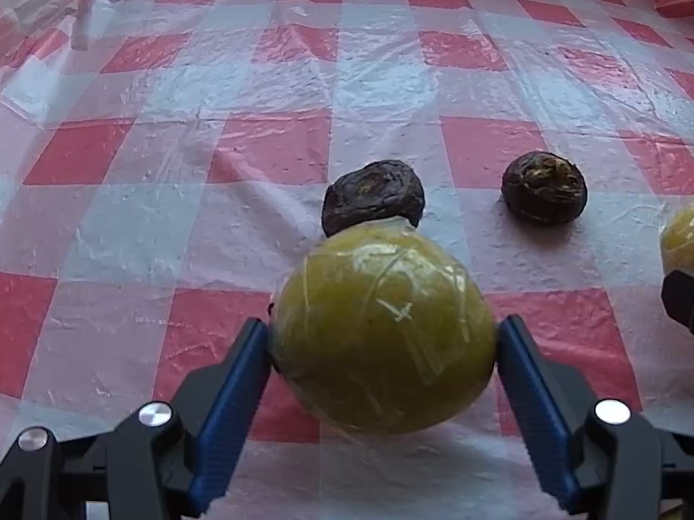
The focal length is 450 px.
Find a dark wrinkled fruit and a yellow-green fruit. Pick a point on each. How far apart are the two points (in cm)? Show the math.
Dark wrinkled fruit: at (385, 189), depth ≈ 16.0 cm
Yellow-green fruit: at (381, 327), depth ≈ 9.8 cm
Gap in the image plane ≈ 3.4 cm
Depth gap = 16.0 - 9.8 = 6.2 cm
Distance = √(gap in the image plane² + depth gap²) = √(3.4² + 6.2²) = 7.1 cm
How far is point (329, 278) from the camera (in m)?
0.106
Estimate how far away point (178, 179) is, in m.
0.194
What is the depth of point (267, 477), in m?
0.114
